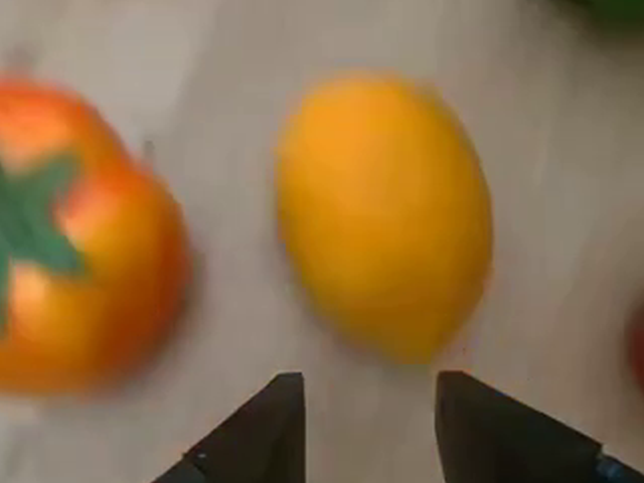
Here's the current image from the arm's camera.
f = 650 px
1. Imagine showing someone this image flipped left-to-right; which object would they see farther left, the orange tomato at x=23, y=258 or the lemon?
The lemon
2. With x set to the lemon's center column, would img[:, :x] contain the orange tomato at x=23, y=258's center?
Yes
3. If this image loads line by line from the bottom up, which of the lemon or the orange tomato at x=23, y=258 appears on screen first?
The orange tomato
